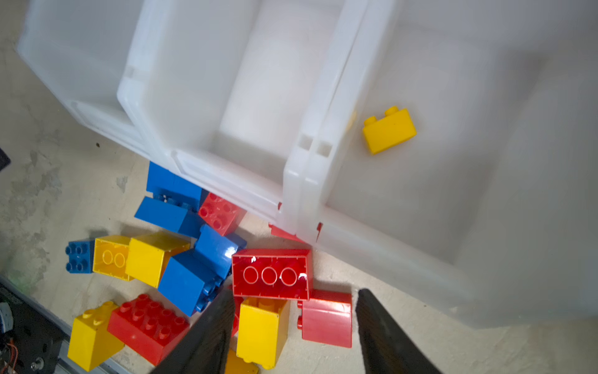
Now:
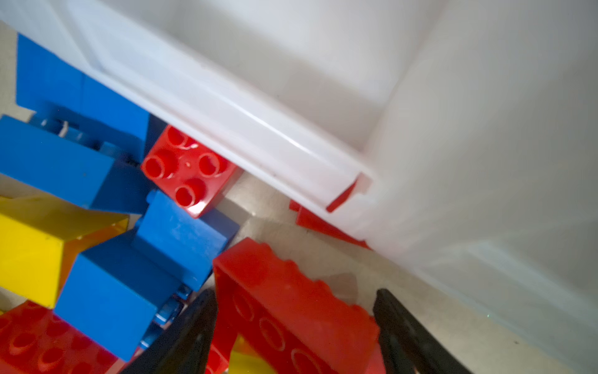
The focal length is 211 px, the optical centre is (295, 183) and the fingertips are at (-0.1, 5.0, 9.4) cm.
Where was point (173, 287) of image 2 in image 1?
[212, 276]
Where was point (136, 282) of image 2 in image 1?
[195, 271]
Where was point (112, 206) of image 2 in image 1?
[185, 232]
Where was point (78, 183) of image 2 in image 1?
[172, 222]
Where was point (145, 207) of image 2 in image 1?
[199, 234]
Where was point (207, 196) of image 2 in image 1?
[227, 223]
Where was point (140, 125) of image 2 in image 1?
[197, 193]
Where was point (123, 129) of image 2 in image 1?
[190, 196]
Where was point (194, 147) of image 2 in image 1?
[220, 200]
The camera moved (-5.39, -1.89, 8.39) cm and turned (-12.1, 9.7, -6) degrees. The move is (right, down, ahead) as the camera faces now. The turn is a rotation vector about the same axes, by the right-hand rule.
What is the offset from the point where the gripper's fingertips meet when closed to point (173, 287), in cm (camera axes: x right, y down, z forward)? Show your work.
Same point in image 1: (212, 276)
Lens distortion: small
With the camera's turn undone = (212, 276) rotated by (12.1, -9.7, 6) degrees = (167, 221)
Shift in y = 221 - 287 = -66 px
Pixels from centre = 221 - 183 = 38 px
Depth = (focal length × move down - pixels from centre × move ahead) / shift = (211 × (-1.89) - 38 × 8.39) / (-66) = (-398.79 - 318.82) / (-66) = -717.61 / (-66) = 10.9 cm
Right of the camera ≈ -6.3 cm
Down from the camera ≈ 5.0 cm
Offset = (right, down, depth) - fingertips = (-6.3, 5.0, 10.9) - (-0.1, 5.0, 9.4) = (-6.2, 0.0, 1.5) cm
Between the fingers? no
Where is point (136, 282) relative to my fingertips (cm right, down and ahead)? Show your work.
Same point in image 1: (195, 271)
Lens distortion: small
With the camera's turn undone = (195, 271) rotated by (12.1, -9.7, 6) degrees = (148, 215)
Shift in y = 215 - 282 = -67 px
Pixels from centre = 215 - 183 = 32 px
Depth = (focal length × move down - pixels from centre × move ahead) / shift = (211 × (-1.89) - 32 × 8.39) / (-67) = (-398.79 - 268.48) / (-67) = -667.27 / (-67) = 10.0 cm
Right of the camera ≈ -7.6 cm
Down from the camera ≈ 4.4 cm
Offset = (right, down, depth) - fingertips = (-7.6, 4.4, 10.0) - (-0.1, 5.0, 9.4) = (-7.5, -0.6, 0.6) cm
Between the fingers? no
